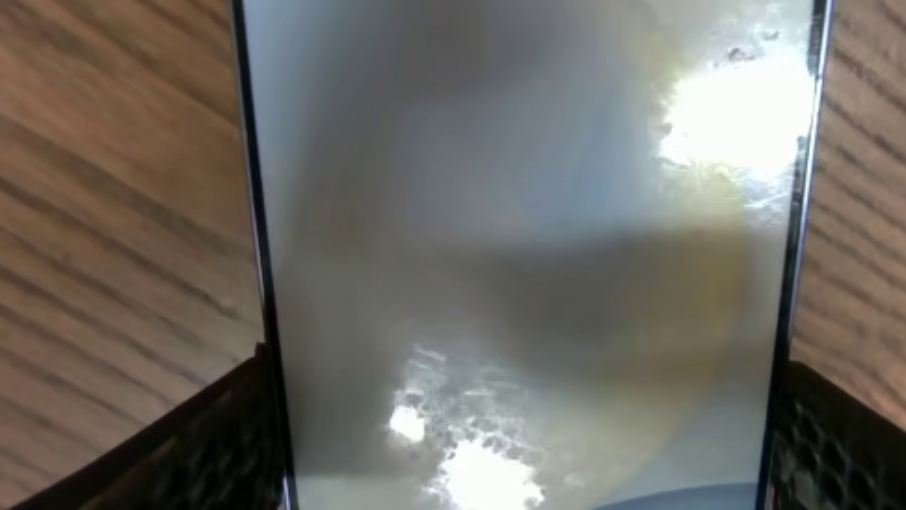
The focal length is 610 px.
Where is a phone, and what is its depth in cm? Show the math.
Position in the image: (531, 10)
Opposite edges: (250, 174), (808, 174)
Span in pixels = 808 - 250 = 558 px
True span: about 7.4 cm
Depth = focal length * true span / span in pixels = 610 * 7.4 / 558 = 8.1 cm
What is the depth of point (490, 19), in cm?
7.5
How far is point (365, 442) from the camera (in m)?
0.09
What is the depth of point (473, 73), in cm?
7.6
